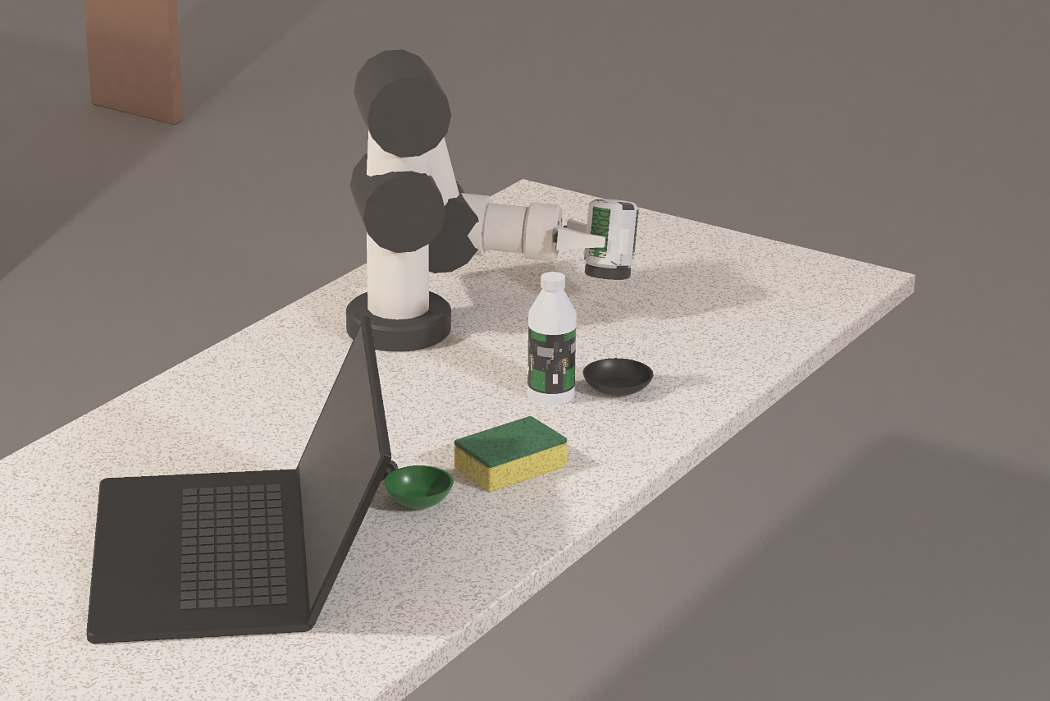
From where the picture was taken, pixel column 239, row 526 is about 255 cm away.
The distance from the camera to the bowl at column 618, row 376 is 293 cm.
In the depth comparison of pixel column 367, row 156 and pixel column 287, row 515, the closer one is pixel column 287, row 515.
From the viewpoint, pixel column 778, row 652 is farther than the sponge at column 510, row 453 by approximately 96 cm.
